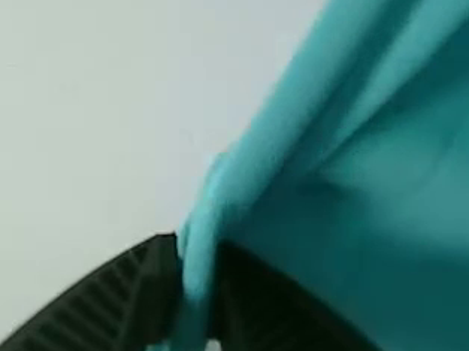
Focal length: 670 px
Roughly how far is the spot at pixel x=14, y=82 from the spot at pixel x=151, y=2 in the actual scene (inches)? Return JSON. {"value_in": 4.2}
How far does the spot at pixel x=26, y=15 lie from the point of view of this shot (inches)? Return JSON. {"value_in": 16.8}
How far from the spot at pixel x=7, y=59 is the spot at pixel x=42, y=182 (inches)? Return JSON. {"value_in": 3.8}
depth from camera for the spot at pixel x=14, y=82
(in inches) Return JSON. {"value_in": 17.6}
